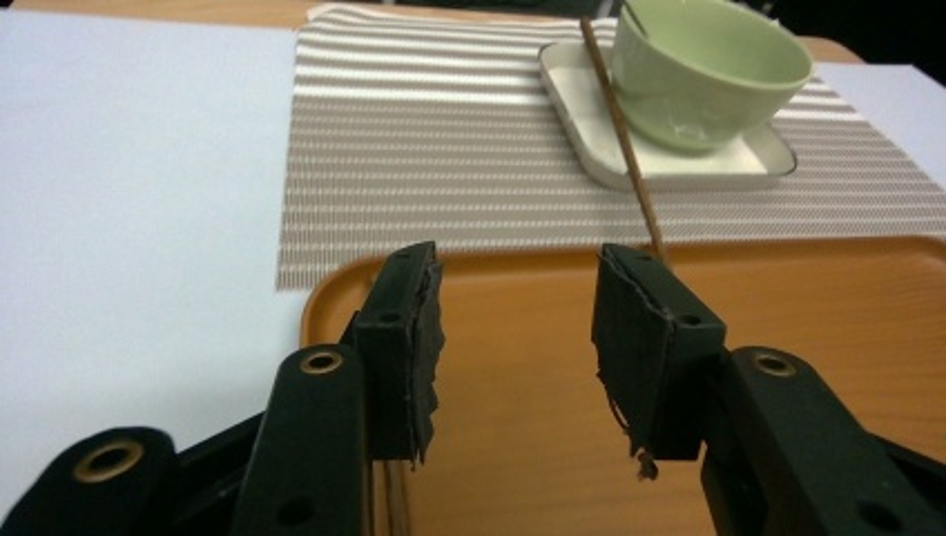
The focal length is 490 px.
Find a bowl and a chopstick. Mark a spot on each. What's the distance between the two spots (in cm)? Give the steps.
Bowl: at (730, 56), depth ≈ 33.8 cm
Chopstick: at (619, 123), depth ≈ 29.1 cm
Gap across the image ≈ 11.2 cm
Depth gap = 33.8 − 29.1 = 4.7 cm
Straight-line distance = √(gap across the image² + depth gap²) = √(11.2² + 4.7²) = 12.1 cm
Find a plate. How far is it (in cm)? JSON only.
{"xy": [739, 170], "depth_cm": 32.1}
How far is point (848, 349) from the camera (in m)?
0.237
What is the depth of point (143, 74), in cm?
29.1
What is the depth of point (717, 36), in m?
0.338
